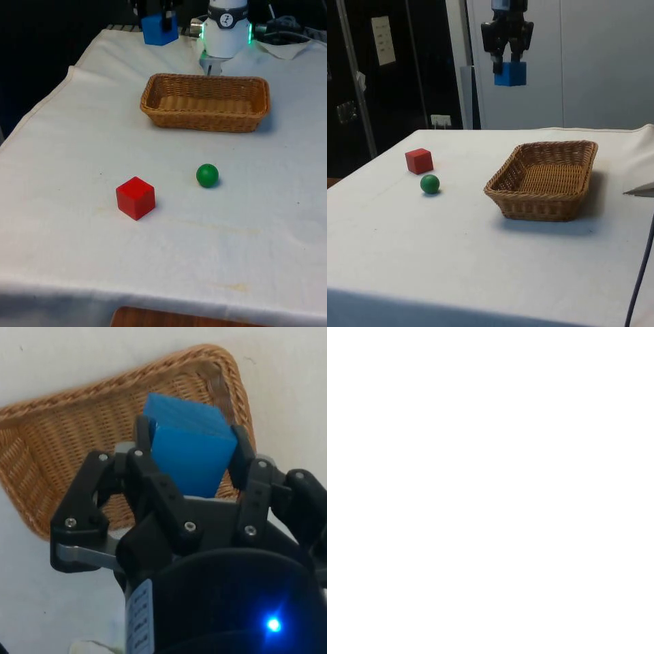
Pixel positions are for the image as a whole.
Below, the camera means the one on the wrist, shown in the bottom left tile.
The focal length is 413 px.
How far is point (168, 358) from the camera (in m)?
0.413
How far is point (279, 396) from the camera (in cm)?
48.7
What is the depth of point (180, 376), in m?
0.465
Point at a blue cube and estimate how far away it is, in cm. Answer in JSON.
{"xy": [190, 444], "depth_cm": 20.1}
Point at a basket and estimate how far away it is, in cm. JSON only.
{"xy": [49, 449], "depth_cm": 52.7}
